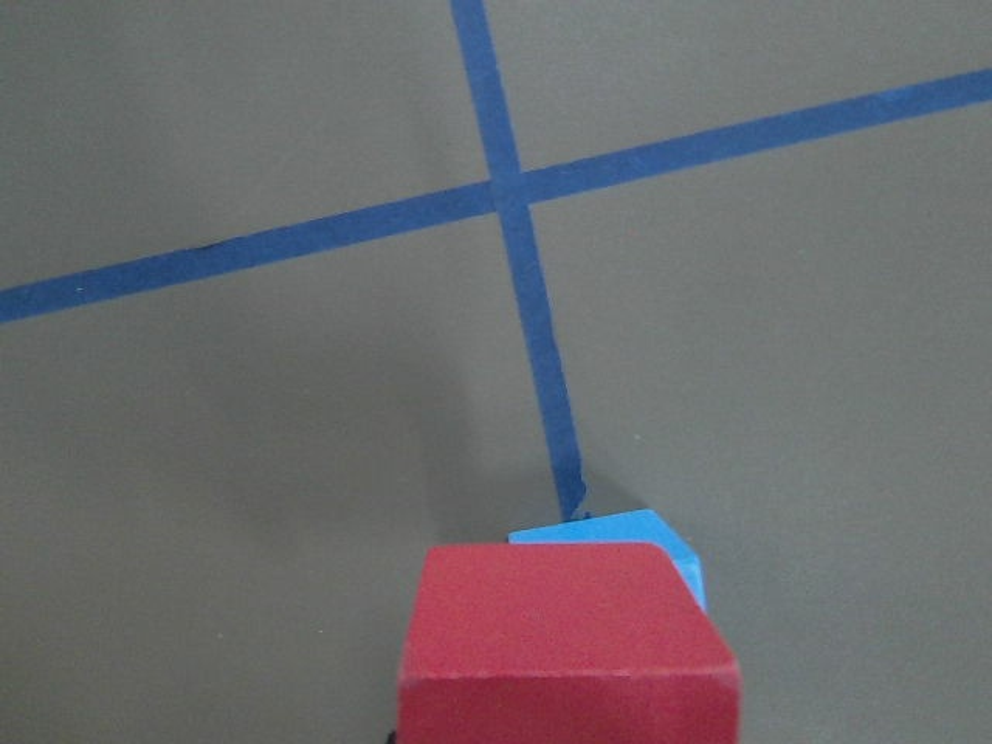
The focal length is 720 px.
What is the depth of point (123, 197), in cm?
22.1
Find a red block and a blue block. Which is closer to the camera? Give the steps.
Red block: pixel (543, 644), depth ≈ 11.8 cm
Blue block: pixel (642, 526), depth ≈ 22.2 cm
Compare the depths: 11.8 < 22.2
Closer: red block
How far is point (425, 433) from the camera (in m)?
0.230
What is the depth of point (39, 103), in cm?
21.7
